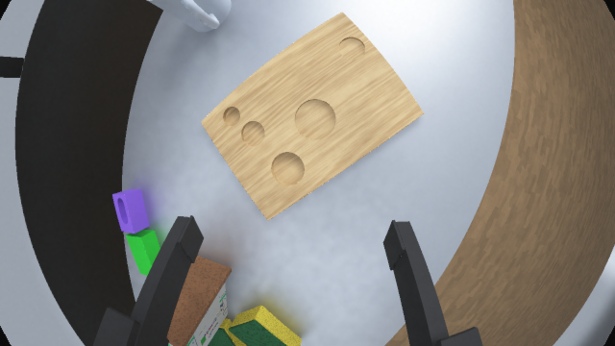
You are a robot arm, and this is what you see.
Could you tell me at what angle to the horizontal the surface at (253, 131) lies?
About 0°.
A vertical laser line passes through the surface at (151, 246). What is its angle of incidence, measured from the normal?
About 90°.
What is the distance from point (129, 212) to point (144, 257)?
About 78 mm.
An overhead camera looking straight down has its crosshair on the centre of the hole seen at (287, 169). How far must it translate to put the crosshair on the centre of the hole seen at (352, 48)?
About 147 mm.
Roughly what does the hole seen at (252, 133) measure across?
About 28 mm.
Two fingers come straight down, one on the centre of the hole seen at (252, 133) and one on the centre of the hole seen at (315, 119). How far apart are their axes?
About 69 mm.
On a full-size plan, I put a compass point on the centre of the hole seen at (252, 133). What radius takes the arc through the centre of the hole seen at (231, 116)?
About 34 mm.
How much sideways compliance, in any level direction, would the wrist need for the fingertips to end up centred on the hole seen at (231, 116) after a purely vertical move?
About 120 mm.
